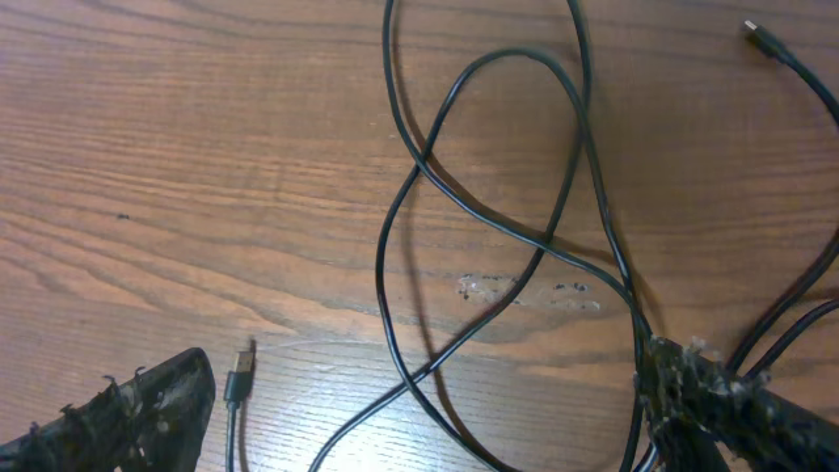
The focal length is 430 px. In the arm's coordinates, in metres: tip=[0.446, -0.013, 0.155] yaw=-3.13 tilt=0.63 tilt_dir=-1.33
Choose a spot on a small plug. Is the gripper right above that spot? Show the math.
Small plug: at (762, 38)
Where the gripper would land: (460, 342)
Gap right in the picture ≈ 0.174 m
Gap up in the picture ≈ 0.171 m
Picture right, in the arm's axes = (cos(yaw), sin(yaw)) = (cos(-3.13), sin(-3.13)) = (-1.000, -0.012)
Picture up, in the arm's axes = (-sin(yaw), cos(yaw)) = (0.012, -1.000)
Move = gap right × picture right + gap up × picture up = 0.174 × (-1.000, -0.012) + 0.171 × (0.012, -1.000) = (-0.172, -0.173) m
Goal = tip + move = (0.446, -0.013) + (-0.172, -0.173) = (0.274, -0.186) m
Length of the move = √((-0.172)² + (-0.173)²) = 0.244 m
Lined up (within 0.02 m)? 0.244 ≥ 0.02, so no
